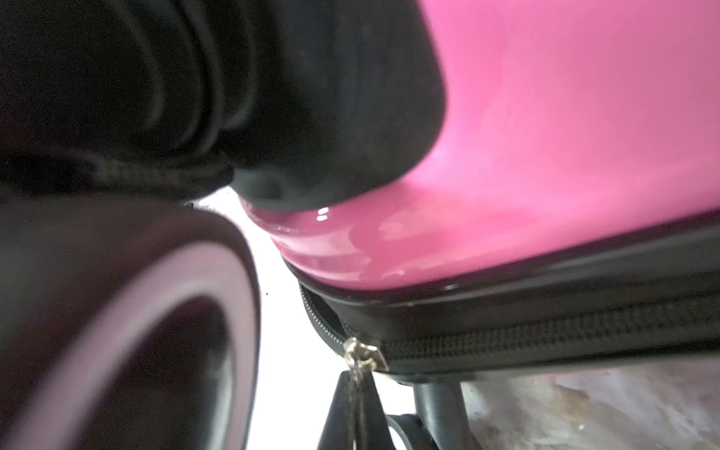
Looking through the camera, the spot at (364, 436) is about 66 mm away.
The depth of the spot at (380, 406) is 77 mm.
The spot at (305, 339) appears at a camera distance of 261 mm.
